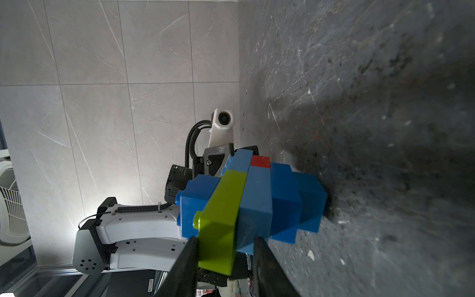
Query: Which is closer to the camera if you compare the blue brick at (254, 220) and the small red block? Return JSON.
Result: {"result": "blue brick"}
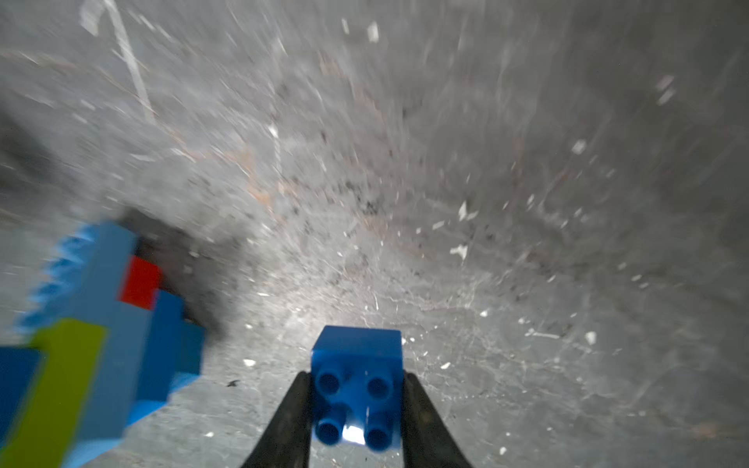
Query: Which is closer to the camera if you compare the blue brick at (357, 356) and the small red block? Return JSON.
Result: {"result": "blue brick"}
